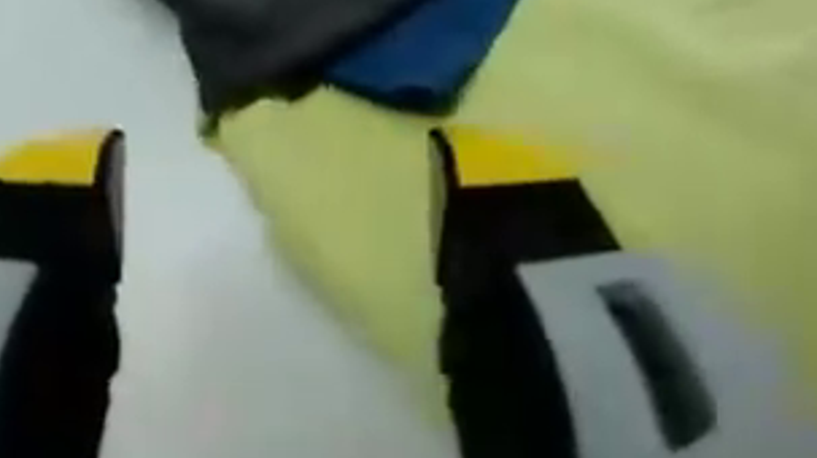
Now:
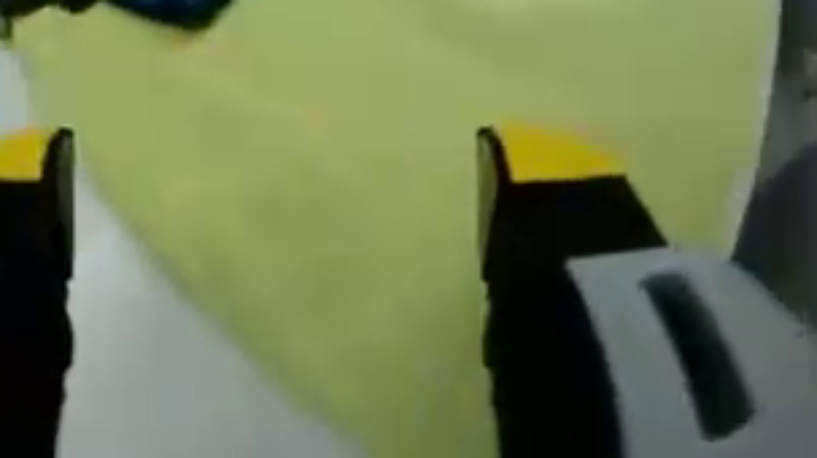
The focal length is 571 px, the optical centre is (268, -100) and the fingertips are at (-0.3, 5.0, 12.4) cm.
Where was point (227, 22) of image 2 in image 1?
[471, 108]
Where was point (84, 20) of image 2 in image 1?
[306, 110]
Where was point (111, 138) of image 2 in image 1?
[356, 256]
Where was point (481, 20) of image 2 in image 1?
[717, 85]
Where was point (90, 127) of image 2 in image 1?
[323, 236]
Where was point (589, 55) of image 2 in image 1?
[816, 114]
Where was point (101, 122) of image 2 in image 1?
[338, 232]
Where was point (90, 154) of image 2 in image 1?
[312, 259]
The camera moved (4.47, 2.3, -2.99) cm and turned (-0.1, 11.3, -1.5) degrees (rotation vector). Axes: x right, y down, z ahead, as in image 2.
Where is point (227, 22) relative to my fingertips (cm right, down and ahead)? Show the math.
Same point in image 1: (471, 108)
Lens distortion: too large to triangulate
Depth by eye ≈ 20.7 cm
Right of the camera = (x - centre x) · depth / focal length = (227 - 268) · 20.7 / 571 = -1.5 cm
Down from the camera = (y - centre y) · depth / focal length = (22 - (-100)) · 20.7 / 571 = 4.4 cm
From the fingertips = (right, down, depth) - fingertips = (-1.5, 4.4, 20.7) - (-0.3, 5.0, 12.4) = (-1.2, -0.6, 8.3) cm
Would the fingertips close on that exact spot? no
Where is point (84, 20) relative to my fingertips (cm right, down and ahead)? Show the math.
Same point in image 1: (306, 110)
Lens distortion: too large to triangulate
Depth by eye ≈ 20.5 cm
Right of the camera ≈ -6.9 cm
Down from the camera ≈ 4.5 cm
From the fingertips = (right, down, depth) - fingertips = (-6.9, 4.5, 20.5) - (-0.3, 5.0, 12.4) = (-6.6, -0.5, 8.1) cm
Would the fingertips close on that exact spot? no
